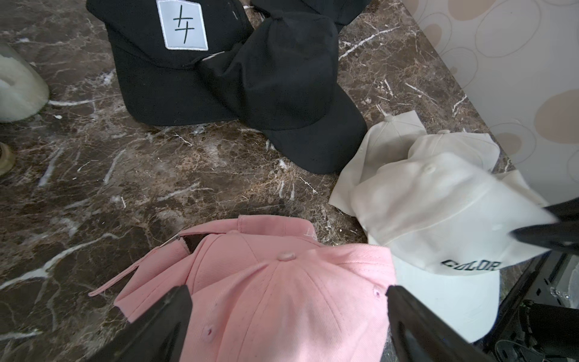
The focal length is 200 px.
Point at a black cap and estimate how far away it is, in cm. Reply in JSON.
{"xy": [272, 78], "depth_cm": 21.5}
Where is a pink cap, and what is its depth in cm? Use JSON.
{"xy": [288, 297], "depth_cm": 12.4}
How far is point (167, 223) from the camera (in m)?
0.227
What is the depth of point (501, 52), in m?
0.473
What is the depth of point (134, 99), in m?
0.246
